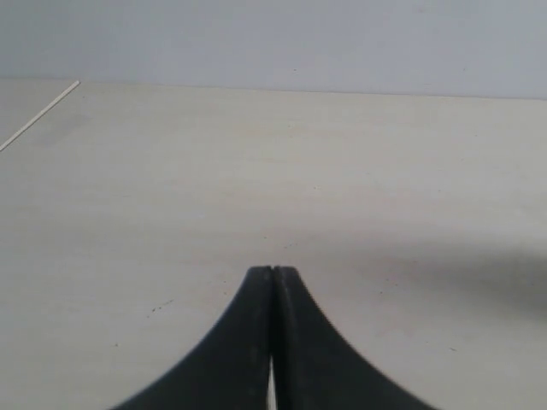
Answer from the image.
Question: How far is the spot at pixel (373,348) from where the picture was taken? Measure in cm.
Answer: Looks like 29.1 centimetres.

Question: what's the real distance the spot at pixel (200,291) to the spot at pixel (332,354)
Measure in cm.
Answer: Close to 26.9 centimetres.

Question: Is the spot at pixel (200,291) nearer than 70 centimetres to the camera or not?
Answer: Yes.

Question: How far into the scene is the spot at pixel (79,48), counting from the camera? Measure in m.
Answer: Somewhere near 0.630 metres.

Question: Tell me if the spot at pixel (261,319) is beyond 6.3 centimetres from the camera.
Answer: Yes.

